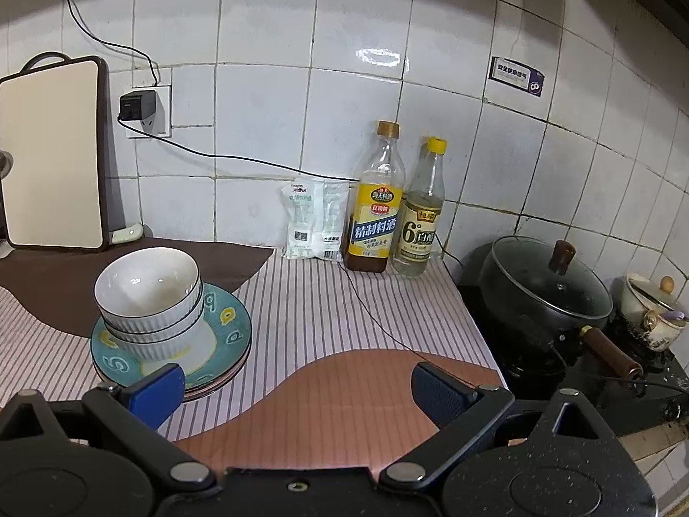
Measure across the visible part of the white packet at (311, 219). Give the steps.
Real size ≈ 9.7 cm
Edge pixels: (289, 218), (344, 221)
Apparent size = √((344 - 289)² + (221 - 218)²) = 55 px
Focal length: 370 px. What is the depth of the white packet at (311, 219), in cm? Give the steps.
Depth = focal length · real size / apparent size = 370 · 9.7 / 55 = 65.3 cm
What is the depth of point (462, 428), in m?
0.07
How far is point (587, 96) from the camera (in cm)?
48.4
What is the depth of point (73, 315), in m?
0.48
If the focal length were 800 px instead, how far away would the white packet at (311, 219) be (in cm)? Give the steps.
Depth = focal length · real size / apparent size = 800 · 9.7 / 55 = 141.1 cm
